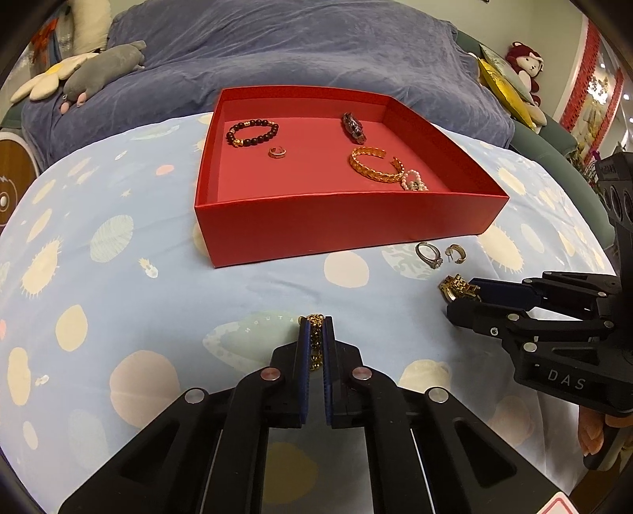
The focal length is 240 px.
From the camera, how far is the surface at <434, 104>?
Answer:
The depth is 0.71 metres.
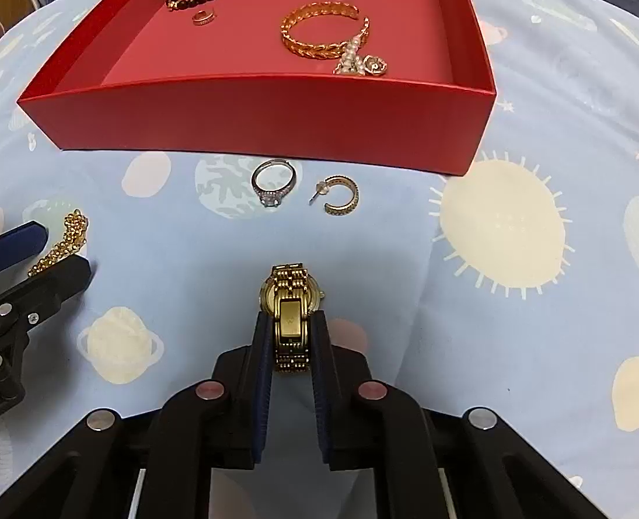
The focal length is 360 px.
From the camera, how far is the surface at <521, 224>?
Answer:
The depth is 0.14 metres.
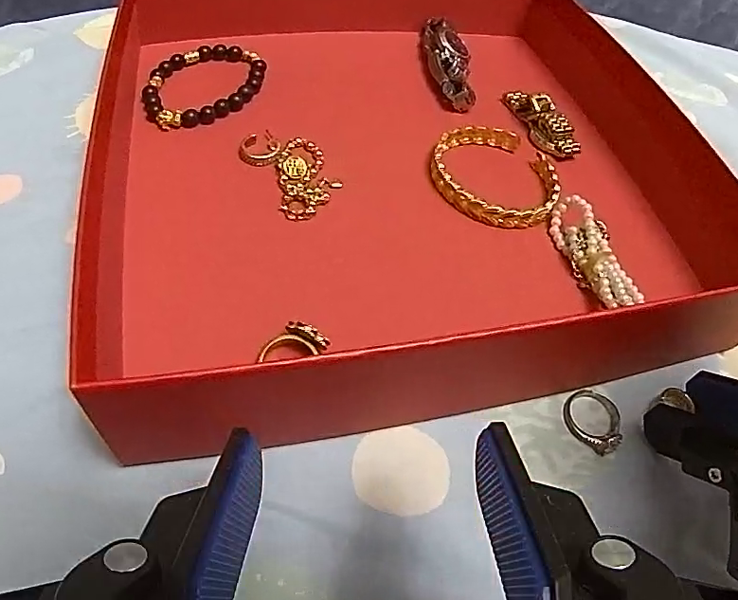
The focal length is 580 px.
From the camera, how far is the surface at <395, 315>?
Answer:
The depth is 0.20 metres.
